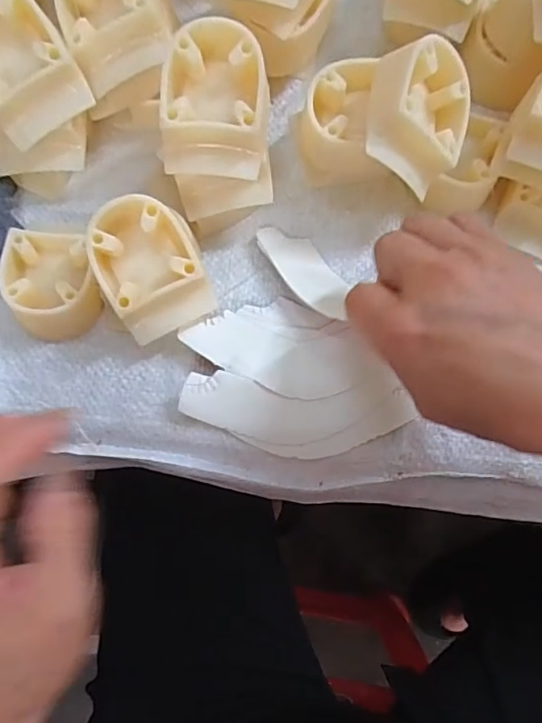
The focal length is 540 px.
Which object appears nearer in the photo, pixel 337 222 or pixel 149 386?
pixel 149 386

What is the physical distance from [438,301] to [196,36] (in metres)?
0.162

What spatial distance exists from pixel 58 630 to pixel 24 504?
49 mm

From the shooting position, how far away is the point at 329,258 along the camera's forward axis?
30.3 cm

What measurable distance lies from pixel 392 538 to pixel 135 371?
2.629 feet

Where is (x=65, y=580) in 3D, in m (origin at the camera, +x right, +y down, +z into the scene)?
(-0.074, 0.079, 0.185)

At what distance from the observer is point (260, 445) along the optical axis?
27.4cm

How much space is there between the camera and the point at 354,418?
0.898 feet

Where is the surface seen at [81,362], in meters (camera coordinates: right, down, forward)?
(-0.098, 0.001, 0.281)

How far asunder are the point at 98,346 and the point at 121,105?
13.0cm

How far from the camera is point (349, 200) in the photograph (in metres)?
0.312

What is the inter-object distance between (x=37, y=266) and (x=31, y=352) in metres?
0.044

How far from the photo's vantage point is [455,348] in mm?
201

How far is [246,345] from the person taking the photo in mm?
275

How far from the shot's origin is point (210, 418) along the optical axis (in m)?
0.270

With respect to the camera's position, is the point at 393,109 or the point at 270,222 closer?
the point at 393,109

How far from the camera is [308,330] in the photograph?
0.284 meters

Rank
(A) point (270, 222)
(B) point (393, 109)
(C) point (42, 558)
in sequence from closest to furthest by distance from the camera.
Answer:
(C) point (42, 558)
(B) point (393, 109)
(A) point (270, 222)

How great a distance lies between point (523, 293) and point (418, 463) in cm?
10.6

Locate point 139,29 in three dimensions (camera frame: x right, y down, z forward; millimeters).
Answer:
(-61, -152, 272)

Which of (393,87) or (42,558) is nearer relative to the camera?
(42,558)

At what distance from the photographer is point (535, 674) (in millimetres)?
417

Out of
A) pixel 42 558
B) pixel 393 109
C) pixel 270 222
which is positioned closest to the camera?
pixel 42 558
